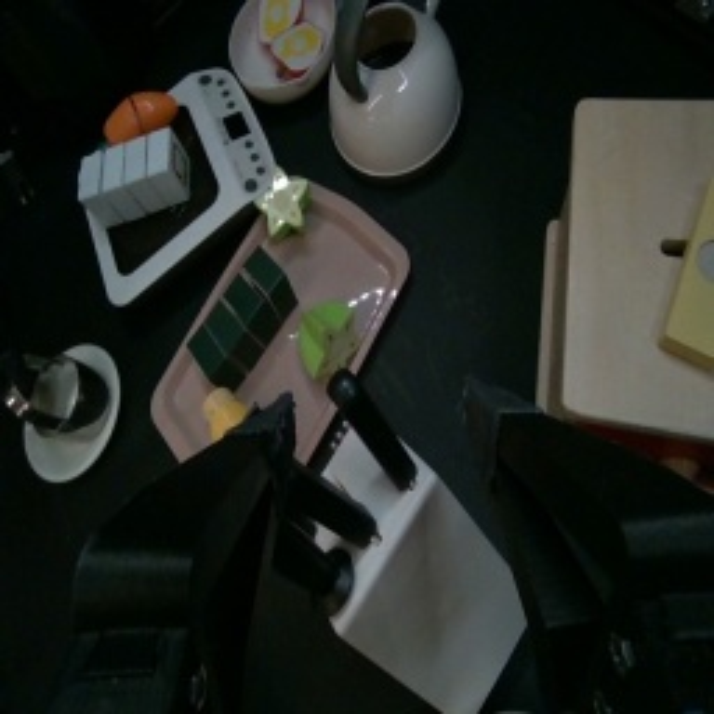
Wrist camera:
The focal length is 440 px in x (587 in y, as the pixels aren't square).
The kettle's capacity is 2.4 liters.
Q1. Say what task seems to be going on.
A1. A gripper with open jaws seems to be reaching toward a knife block among toy kitchen items.

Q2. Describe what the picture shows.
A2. A dark surface holds toy kitchen items, including a pale kettle, a tray of play food and a white block with black handles, with two dark gripper jaws in the foreground.

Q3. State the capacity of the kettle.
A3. 2.4 liters

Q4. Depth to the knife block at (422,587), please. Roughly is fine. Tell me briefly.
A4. The camera is 8 inches from the knife block at (422,587).

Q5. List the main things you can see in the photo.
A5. Kettle, bowl, tray, toy food, knife block, cup and saucer, wooden box

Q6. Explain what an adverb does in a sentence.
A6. An adverb modifies a verb, an adjective or another adverb, often telling how, when or where something happens.

